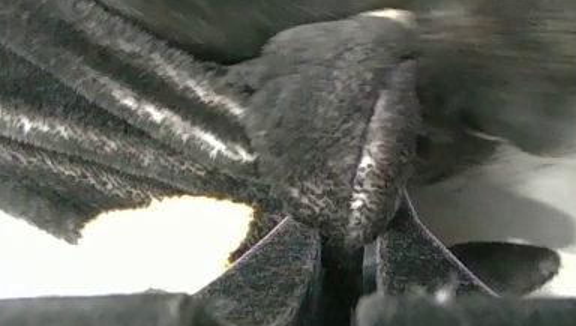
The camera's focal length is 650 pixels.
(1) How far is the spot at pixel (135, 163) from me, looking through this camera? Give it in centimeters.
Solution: 18.0cm
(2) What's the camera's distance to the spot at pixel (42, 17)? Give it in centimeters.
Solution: 18.1cm
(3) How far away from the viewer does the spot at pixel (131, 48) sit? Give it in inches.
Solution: 6.8in
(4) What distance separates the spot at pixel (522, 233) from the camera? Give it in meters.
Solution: 0.297m
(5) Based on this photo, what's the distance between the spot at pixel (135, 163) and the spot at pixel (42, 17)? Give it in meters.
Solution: 0.046m
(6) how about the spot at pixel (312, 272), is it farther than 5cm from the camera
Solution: yes
